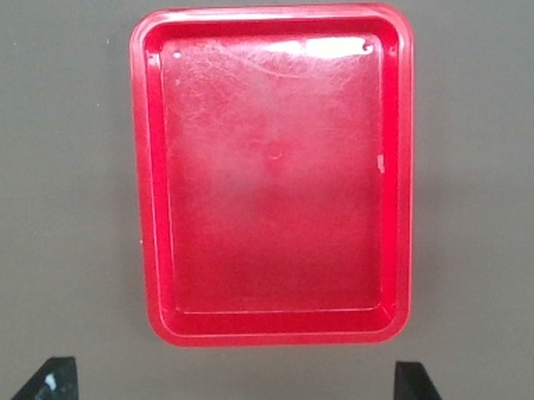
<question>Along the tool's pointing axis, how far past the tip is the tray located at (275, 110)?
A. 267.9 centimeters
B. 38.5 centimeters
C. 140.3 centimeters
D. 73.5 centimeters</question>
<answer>B</answer>
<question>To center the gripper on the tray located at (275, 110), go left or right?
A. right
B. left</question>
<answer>A</answer>
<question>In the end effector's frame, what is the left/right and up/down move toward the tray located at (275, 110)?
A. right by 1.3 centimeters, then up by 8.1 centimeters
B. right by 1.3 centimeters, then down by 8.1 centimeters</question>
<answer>A</answer>
